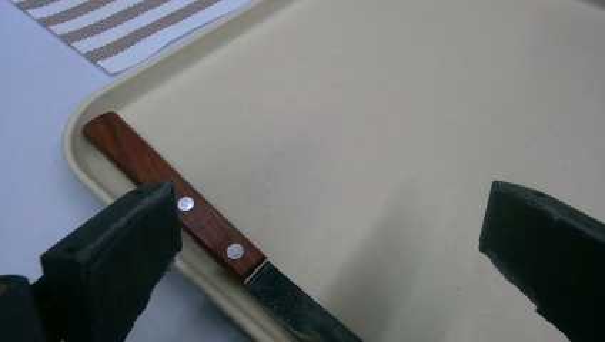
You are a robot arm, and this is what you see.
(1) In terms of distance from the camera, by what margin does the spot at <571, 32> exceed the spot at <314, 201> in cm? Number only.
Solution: 11.3
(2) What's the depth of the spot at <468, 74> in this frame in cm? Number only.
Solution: 20.4
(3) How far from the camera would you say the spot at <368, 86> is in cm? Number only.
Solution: 18.6
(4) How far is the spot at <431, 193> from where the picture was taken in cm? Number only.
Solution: 15.1
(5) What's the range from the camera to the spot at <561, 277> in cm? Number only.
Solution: 6.4
